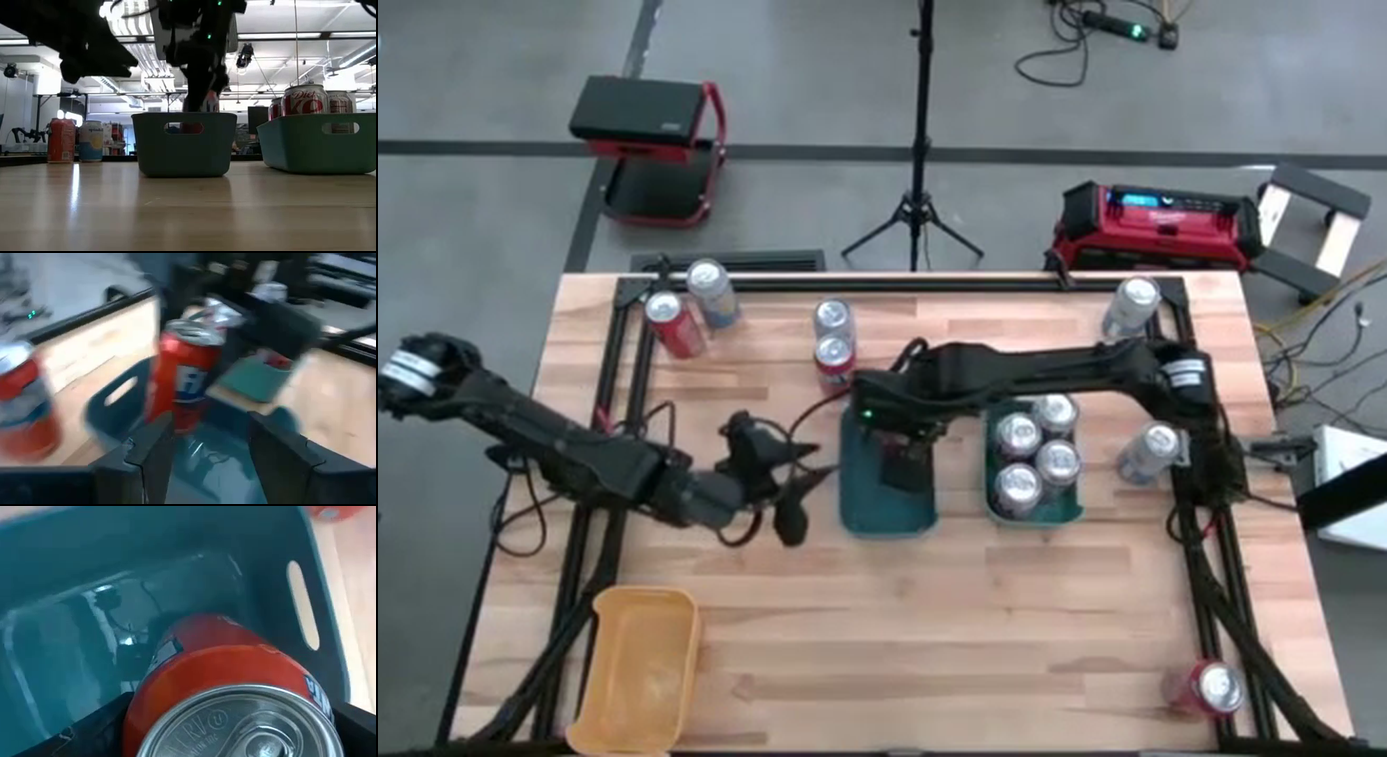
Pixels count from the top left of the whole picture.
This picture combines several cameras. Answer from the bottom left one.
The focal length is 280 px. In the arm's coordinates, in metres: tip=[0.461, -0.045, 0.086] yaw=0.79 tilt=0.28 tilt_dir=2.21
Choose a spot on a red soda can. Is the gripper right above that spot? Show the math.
Red soda can: pixel (220, 720)
Spot straight below the gripper: (230, 708)
Offset right in the picture ≈ -0.008 m
Offset up in the picture ≈ 0.009 m, after correcting for the viewing angle (in raw pixels, the point is below the landing spot)
Picture right, in the arm's axes = (cos(yaw), sin(yaw)) = (cos(0.79), sin(0.79)) = (0.704, 0.710)
Picture up, in the arm's axes = (-sin(yaw), cos(yaw)) = (-0.710, 0.704)
Move = offset right × picture right + offset up × picture up = -0.008 × (0.704, 0.710) + 0.009 × (-0.710, 0.704) = (-0.012, 0.001) m
Target = tip + move = (0.461, -0.045) + (-0.012, 0.001) = (0.449, -0.044) m
Length of the move = √((-0.012)² + 0.001²) = 0.012 m
Lined up (within 0.02 m)? 0.012 < 0.02, so yes
